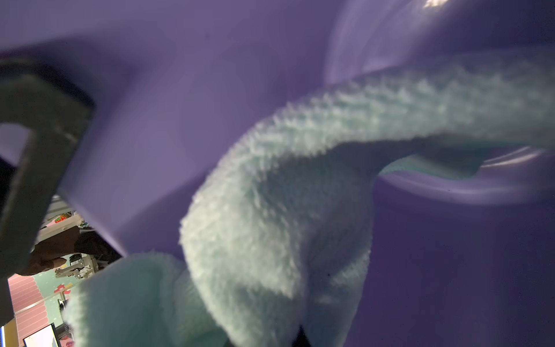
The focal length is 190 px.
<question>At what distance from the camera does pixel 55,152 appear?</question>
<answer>Pixel 55,152 sits about 2.5 inches away.</answer>
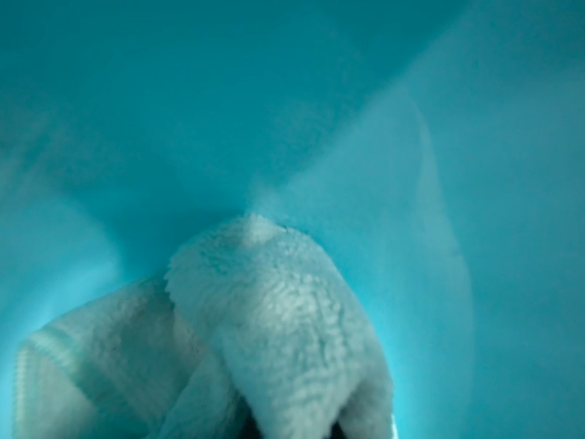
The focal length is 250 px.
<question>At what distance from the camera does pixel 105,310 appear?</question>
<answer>Pixel 105,310 sits about 3.2 inches away.</answer>
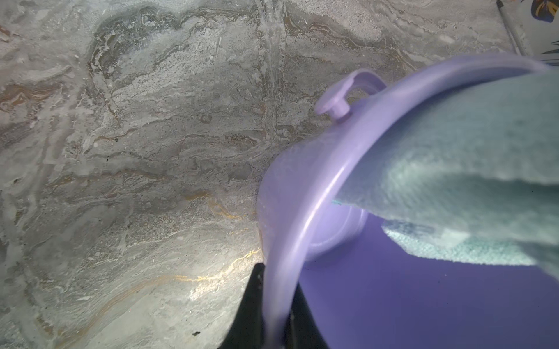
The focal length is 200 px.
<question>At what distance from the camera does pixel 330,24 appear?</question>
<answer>Pixel 330,24 sits about 10.8 inches away.</answer>
